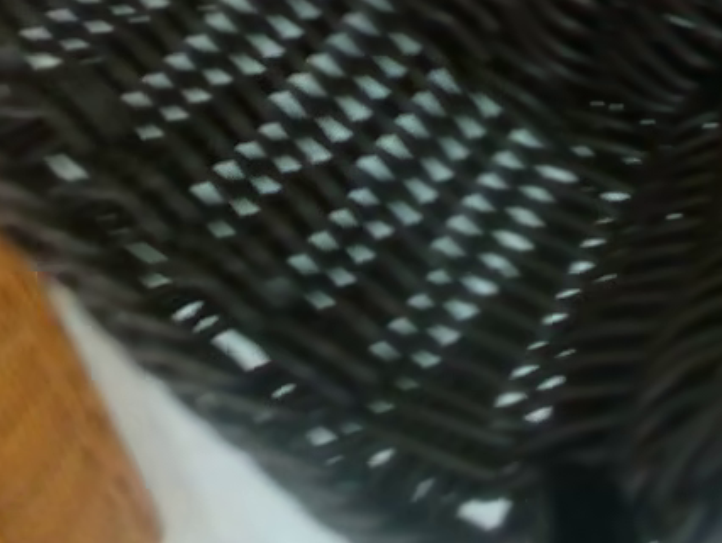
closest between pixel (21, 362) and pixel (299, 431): pixel (299, 431)
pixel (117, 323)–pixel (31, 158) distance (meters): 0.03
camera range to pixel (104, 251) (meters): 0.17
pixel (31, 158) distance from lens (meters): 0.17
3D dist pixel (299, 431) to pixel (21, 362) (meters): 0.21
